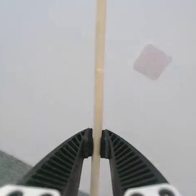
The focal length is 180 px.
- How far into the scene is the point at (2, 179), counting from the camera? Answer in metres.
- 0.41 m
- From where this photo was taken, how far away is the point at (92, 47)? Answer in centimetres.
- 37 cm
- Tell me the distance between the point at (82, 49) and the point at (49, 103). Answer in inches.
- 6 in
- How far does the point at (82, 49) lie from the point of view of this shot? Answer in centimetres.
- 37 cm
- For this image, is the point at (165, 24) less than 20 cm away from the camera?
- no
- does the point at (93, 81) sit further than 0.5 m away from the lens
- no
